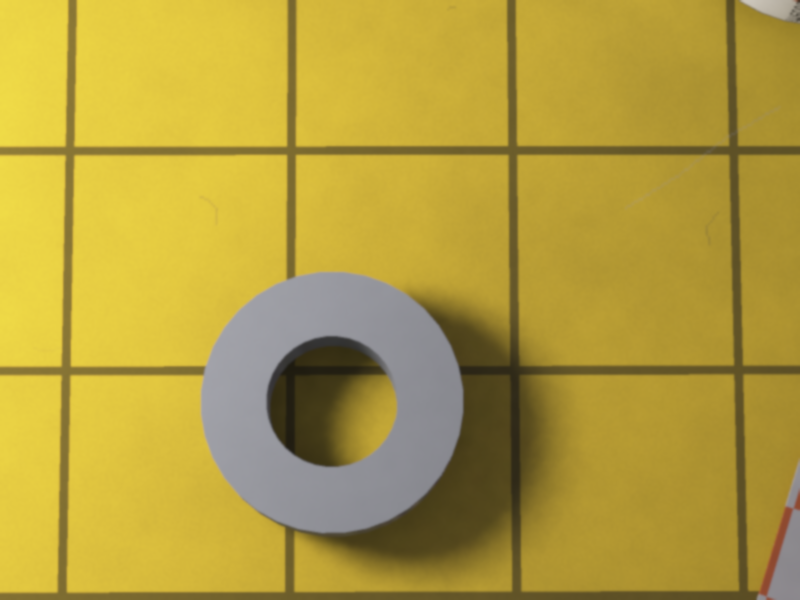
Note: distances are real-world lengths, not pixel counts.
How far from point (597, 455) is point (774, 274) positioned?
0.064 m

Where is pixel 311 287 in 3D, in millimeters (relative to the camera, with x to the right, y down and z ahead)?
(-22, -3, 588)

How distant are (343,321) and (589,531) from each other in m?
0.081

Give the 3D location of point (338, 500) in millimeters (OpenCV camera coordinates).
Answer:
(-15, 48, 581)

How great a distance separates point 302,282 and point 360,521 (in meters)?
0.060

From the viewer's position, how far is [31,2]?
2.026 ft

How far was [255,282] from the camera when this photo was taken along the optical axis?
607mm

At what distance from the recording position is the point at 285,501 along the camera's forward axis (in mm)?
581

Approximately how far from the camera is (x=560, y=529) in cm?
59.9

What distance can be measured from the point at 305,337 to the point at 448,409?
3.9 centimetres

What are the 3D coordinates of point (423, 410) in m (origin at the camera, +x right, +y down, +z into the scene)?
(0.006, 0.027, 0.584)

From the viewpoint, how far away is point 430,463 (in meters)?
0.582

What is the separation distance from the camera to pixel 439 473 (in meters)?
0.582

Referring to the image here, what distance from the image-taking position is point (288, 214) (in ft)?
2.001

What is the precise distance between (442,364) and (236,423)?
0.052m

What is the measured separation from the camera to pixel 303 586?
1.957 ft

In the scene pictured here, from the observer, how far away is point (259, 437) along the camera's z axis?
0.583 meters
